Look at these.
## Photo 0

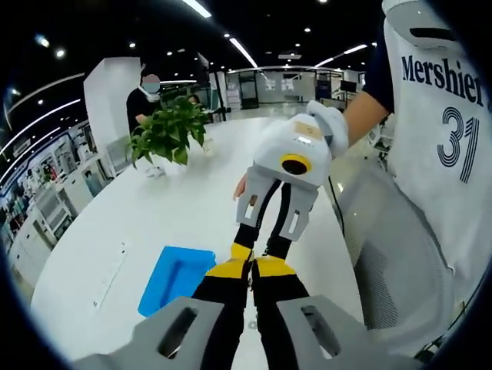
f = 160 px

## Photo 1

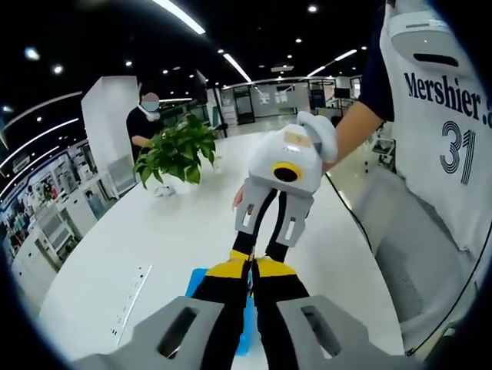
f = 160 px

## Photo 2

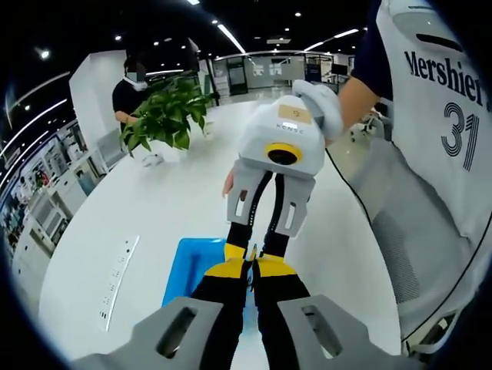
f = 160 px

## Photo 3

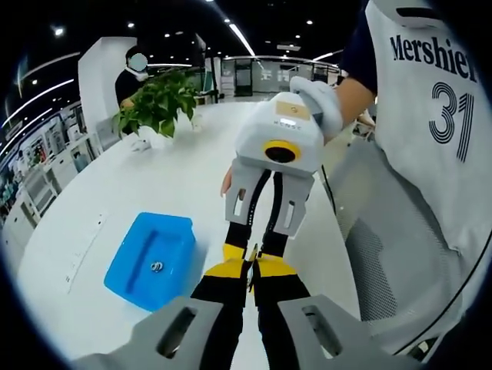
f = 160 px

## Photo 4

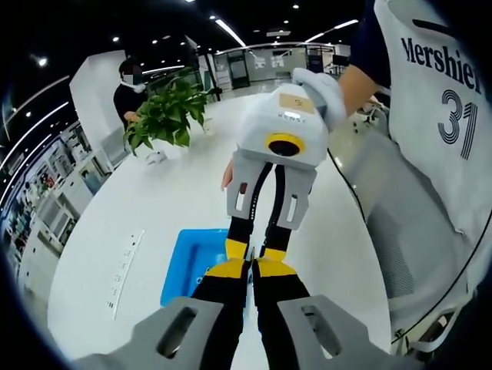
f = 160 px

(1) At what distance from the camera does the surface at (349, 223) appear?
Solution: 302 mm
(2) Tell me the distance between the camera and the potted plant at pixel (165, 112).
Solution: 487 mm
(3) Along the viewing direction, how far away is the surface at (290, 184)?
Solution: 152 mm
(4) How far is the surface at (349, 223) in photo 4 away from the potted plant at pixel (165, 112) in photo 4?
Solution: 654 mm
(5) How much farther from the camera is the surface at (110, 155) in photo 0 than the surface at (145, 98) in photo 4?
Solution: 620 mm
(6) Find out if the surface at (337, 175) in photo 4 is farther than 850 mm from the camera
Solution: no
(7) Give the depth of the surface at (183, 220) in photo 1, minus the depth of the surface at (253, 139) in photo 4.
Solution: 421 mm
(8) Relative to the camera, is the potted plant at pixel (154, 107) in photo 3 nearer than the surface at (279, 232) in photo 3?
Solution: no
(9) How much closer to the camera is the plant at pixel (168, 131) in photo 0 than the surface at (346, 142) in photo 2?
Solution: 1631 mm
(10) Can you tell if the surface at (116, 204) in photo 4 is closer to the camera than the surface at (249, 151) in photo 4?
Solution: no
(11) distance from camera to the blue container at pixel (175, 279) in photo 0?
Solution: 284 mm
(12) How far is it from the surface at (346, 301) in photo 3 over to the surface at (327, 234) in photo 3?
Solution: 141 mm
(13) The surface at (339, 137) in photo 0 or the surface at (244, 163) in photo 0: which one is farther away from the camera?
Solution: the surface at (244, 163) in photo 0
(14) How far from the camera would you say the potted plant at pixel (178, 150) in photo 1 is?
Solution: 541 mm
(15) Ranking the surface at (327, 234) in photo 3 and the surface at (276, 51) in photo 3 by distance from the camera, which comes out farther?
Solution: the surface at (276, 51) in photo 3
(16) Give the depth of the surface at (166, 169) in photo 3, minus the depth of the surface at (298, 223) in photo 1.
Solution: 324 mm
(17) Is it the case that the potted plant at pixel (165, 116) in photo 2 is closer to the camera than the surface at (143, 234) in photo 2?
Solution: no
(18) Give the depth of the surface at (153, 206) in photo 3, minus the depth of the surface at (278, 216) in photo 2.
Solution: 201 mm
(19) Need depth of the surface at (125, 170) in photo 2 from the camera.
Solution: 701 mm
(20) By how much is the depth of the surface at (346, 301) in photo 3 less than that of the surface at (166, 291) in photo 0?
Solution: 86 mm
